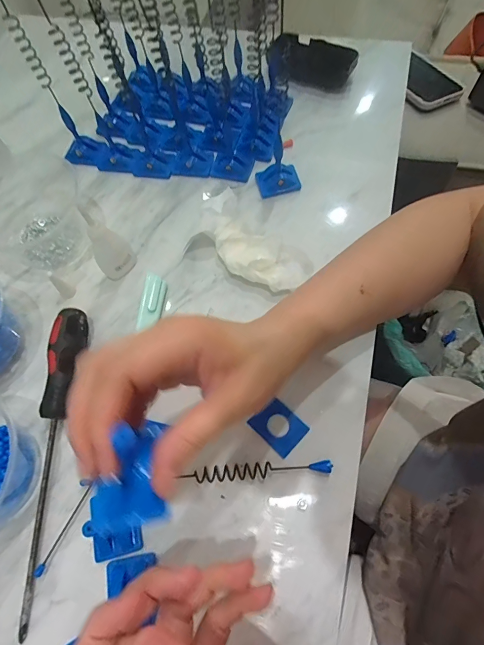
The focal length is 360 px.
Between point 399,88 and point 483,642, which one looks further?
point 399,88

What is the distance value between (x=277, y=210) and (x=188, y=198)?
98 mm

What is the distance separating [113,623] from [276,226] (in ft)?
1.062

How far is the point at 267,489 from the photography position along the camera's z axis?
27.2 cm

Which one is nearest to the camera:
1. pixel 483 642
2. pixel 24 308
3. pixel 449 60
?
pixel 483 642

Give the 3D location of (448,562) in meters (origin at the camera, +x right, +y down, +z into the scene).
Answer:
(0.176, 0.206, 0.301)

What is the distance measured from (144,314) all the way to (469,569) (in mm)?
332

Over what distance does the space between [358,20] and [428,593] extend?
113.8cm

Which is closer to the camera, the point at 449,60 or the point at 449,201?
the point at 449,201

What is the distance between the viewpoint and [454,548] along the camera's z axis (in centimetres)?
29.9

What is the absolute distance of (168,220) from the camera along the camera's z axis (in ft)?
1.265

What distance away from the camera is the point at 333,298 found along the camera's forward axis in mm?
256

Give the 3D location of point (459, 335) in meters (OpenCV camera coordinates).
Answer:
(0.433, 0.026, 0.706)

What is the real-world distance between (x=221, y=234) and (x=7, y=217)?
25.0 cm

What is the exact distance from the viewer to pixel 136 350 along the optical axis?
0.571 ft

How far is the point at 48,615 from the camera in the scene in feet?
0.820

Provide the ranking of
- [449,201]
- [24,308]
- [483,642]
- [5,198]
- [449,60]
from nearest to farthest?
1. [483,642]
2. [449,201]
3. [24,308]
4. [5,198]
5. [449,60]

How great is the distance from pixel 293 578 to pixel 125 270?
0.297 meters

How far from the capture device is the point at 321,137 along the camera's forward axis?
0.417 metres

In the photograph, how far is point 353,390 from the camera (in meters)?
0.293

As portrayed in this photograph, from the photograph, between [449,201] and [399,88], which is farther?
[399,88]

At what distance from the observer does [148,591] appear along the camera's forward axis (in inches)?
7.06

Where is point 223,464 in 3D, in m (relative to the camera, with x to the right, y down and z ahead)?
(-0.014, 0.112, 0.278)
